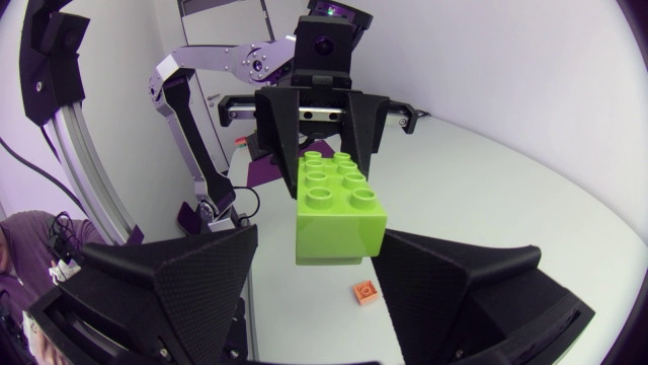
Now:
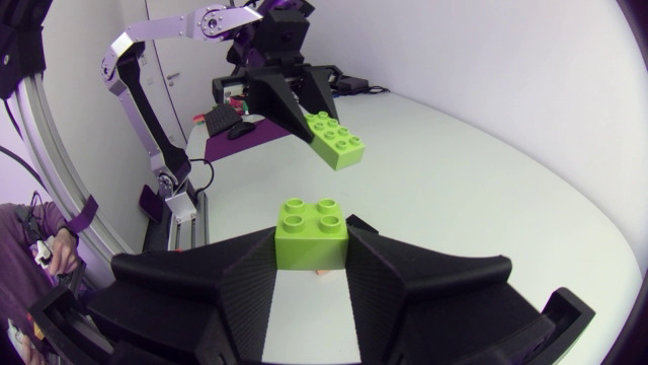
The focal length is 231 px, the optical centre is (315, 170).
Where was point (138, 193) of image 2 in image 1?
[177, 210]
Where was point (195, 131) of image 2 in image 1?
[237, 154]
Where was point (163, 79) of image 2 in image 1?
[204, 101]
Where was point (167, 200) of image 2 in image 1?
[209, 224]
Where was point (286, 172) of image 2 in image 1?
hidden
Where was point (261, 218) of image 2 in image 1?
hidden
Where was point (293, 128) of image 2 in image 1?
moved
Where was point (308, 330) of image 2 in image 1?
[347, 358]
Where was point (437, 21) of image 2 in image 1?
[474, 41]
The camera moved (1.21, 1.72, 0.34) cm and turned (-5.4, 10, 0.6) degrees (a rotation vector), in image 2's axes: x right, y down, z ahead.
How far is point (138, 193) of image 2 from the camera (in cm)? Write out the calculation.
Match in image 1: (177, 210)
Lens distortion: too large to triangulate
Depth ≈ 151.0 cm
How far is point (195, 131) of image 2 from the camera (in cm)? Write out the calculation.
Match in image 1: (237, 154)
Lens distortion: too large to triangulate
Depth ≈ 107.0 cm
